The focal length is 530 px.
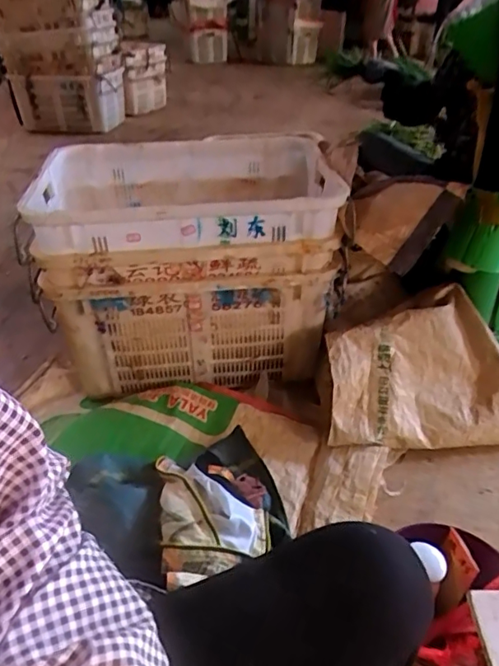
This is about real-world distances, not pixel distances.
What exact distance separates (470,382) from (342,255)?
18.83 inches

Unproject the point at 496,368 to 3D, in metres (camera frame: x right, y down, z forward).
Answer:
(0.618, 0.089, 1.325)

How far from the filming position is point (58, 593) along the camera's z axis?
0.36 m

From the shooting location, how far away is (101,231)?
1.06 m

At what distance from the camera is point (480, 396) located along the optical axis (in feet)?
4.29

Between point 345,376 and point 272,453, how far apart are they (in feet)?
0.78

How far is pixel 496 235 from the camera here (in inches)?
49.29

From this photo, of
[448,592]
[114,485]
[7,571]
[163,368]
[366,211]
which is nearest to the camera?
[7,571]

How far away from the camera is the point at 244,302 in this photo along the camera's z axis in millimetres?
1209

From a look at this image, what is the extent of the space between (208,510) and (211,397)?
14.73 inches

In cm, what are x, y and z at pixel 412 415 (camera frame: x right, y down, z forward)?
(38.2, 19.4, 124.1)

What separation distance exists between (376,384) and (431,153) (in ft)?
3.30

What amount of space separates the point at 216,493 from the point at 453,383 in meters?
0.67

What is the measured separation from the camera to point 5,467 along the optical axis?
0.35 metres

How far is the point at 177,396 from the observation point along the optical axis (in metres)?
1.26

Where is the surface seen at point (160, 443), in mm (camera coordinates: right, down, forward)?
(-204, 255, 1221)

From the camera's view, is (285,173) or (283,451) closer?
(283,451)

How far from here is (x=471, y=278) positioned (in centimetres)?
136.1

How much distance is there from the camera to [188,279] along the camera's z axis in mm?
1126

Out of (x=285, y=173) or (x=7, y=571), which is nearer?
(x=7, y=571)

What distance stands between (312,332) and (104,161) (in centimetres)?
72.0

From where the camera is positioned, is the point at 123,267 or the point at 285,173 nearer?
the point at 123,267

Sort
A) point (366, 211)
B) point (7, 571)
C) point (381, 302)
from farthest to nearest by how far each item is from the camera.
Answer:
point (381, 302) → point (366, 211) → point (7, 571)
